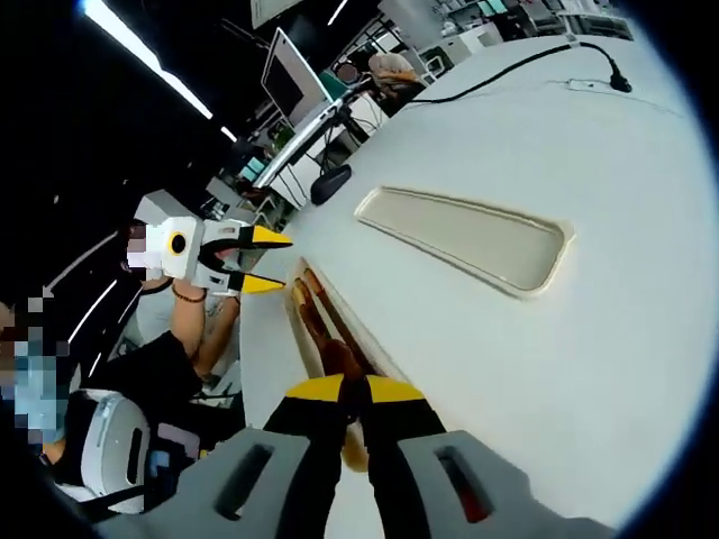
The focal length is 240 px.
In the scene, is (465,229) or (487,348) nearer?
(487,348)

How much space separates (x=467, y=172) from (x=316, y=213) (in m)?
0.282

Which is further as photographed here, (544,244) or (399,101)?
(399,101)

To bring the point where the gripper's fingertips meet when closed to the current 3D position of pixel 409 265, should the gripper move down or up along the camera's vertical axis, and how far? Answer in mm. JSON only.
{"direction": "up", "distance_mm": 58}

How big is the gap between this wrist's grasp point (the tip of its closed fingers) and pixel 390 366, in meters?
0.018

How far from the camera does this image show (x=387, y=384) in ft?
0.306

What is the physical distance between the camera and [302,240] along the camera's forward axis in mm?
380

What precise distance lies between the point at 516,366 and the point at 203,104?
4452 millimetres

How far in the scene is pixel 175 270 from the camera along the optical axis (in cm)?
21.8

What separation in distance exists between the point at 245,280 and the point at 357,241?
0.131 meters

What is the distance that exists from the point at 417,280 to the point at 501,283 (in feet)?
0.208

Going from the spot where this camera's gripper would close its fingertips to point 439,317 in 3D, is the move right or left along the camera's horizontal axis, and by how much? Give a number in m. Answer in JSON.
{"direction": "right", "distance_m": 0.040}

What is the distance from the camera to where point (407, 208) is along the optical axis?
23.0 cm

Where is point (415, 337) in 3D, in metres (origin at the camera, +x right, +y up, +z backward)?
(0.037, -0.043, -0.142)

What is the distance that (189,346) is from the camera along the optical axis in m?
0.330

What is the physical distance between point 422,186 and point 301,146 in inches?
12.17

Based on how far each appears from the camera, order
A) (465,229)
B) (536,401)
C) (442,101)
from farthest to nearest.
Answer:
1. (442,101)
2. (465,229)
3. (536,401)

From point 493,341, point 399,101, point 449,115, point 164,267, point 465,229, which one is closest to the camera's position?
point 493,341

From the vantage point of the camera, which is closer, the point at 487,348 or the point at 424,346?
the point at 487,348

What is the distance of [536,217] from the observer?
119 millimetres

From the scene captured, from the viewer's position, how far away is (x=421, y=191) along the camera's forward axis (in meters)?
0.224

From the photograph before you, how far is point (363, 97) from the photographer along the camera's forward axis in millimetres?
1520

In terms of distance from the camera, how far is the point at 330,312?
21.0 cm

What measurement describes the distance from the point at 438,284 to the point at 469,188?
98mm

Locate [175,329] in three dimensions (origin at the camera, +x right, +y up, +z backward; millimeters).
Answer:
(-320, -107, -321)

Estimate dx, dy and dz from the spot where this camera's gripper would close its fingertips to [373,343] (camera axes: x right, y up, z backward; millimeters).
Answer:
(1, 3, -34)

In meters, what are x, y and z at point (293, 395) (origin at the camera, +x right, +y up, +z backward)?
(-0.024, -0.049, -0.080)
